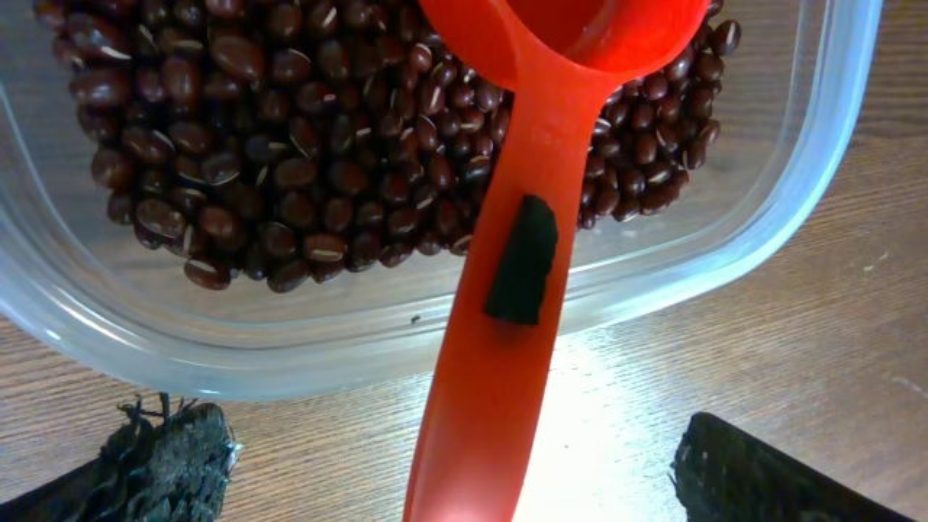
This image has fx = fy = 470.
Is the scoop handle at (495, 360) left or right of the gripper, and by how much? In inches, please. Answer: right by 0.2
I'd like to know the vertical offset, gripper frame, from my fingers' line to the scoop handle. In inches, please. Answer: up by 1.2
